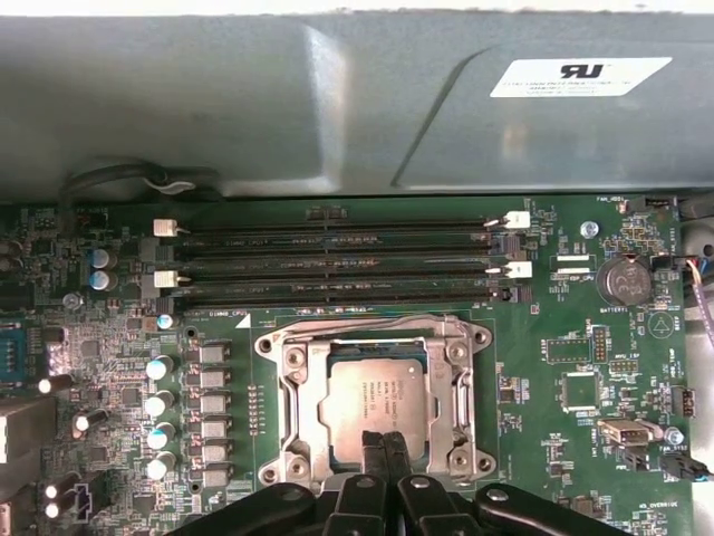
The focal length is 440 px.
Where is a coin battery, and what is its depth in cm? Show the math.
Position in the image: (624, 280)
Edges: (596, 280), (652, 280)
Size in the image = 652 - 596 = 56 px
Actual size ≈ 2.4 cm
Depth = focal length × actual size / size in the image = 440 × 2.4 / 56 = 18.9 cm
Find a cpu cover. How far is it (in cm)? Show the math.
Position in the image: (302, 391)
Edges: (277, 406), (474, 396)
Size in the image = √((474 - 277)² + (406 - 396)²) = 197 px
Actual size ≈ 8.4 cm
Depth = focal length × actual size / size in the image = 440 × 8.4 / 197 = 18.8 cm
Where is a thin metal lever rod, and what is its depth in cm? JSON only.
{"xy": [368, 324], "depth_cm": 19.0}
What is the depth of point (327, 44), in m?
0.078
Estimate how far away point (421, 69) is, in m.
0.085
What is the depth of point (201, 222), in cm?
19.1
